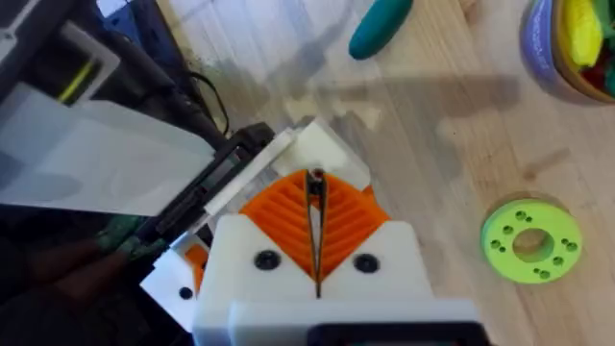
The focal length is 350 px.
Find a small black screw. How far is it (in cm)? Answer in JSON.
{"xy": [267, 259], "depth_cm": 14.1}
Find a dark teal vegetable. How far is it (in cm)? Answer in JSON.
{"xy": [387, 13], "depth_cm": 32.2}
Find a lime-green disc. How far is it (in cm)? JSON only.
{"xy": [539, 267], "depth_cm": 35.7}
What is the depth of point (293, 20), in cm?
37.1
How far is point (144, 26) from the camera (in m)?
0.395
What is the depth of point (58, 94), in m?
0.113
